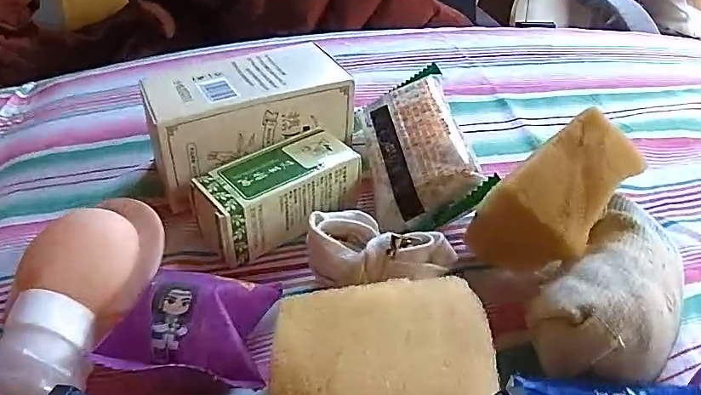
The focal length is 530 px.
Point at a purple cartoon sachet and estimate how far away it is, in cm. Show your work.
Pixel: (187, 325)
Edges: (182, 368), (196, 271)
Apparent size = sqrt((196 - 182)^2 + (368 - 271)^2) = 98 px
Real size ≈ 3.3 cm
Depth = focal length * real size / apparent size = 530 * 3.3 / 98 = 17.8 cm
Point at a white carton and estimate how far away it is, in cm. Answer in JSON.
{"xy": [247, 117], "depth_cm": 22.9}
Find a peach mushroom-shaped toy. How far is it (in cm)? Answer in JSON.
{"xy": [85, 283], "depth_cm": 17.2}
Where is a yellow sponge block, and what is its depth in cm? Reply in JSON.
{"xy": [374, 380], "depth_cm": 14.0}
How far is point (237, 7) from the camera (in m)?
0.518
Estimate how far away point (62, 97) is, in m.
0.354
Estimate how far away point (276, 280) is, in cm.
21.5
